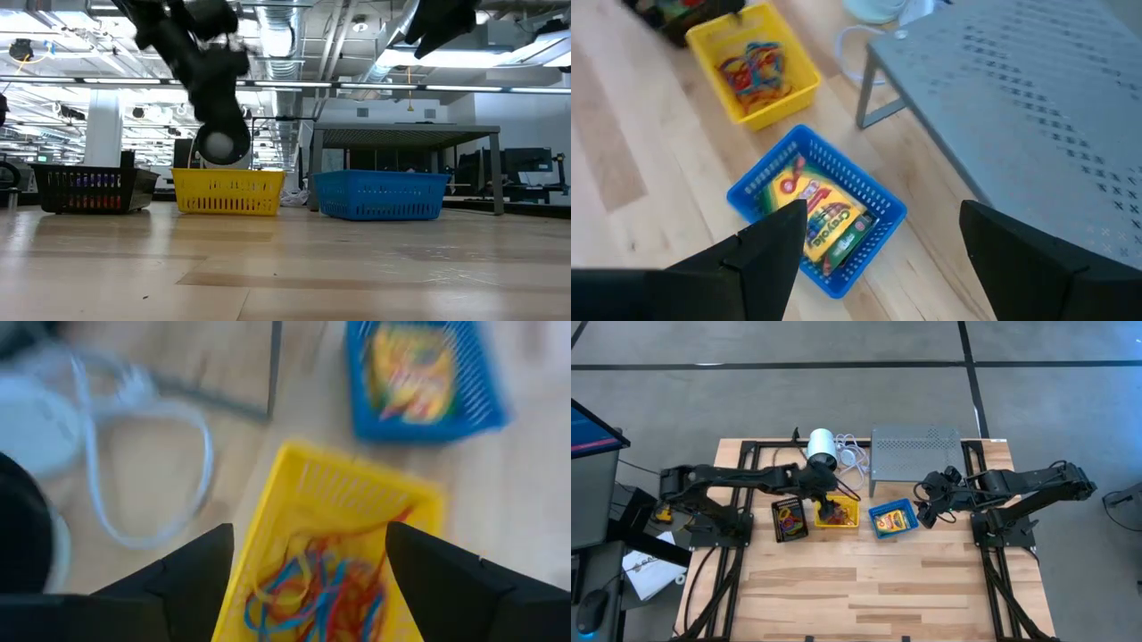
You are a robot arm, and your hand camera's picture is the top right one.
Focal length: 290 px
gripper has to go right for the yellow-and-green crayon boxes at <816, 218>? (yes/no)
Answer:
no
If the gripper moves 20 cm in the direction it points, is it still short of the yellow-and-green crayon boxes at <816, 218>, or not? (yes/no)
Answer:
no
